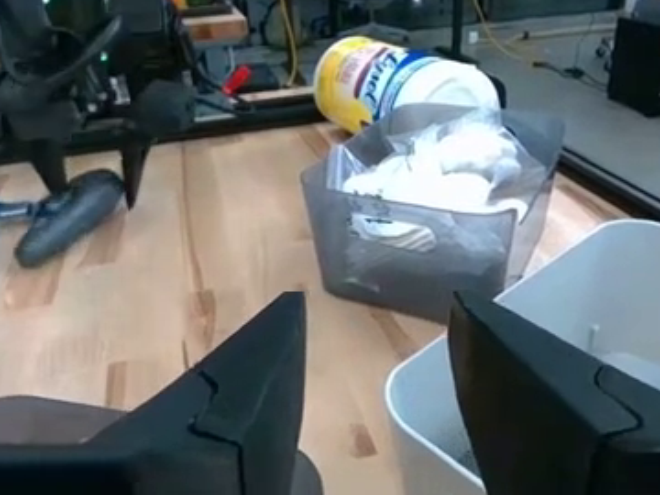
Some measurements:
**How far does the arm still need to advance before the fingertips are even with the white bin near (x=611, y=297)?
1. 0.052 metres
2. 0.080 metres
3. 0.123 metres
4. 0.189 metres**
4

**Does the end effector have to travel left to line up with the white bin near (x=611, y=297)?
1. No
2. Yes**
1

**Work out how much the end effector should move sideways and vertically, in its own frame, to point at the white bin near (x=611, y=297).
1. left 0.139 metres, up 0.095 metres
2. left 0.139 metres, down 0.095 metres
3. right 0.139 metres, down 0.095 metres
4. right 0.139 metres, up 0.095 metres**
3

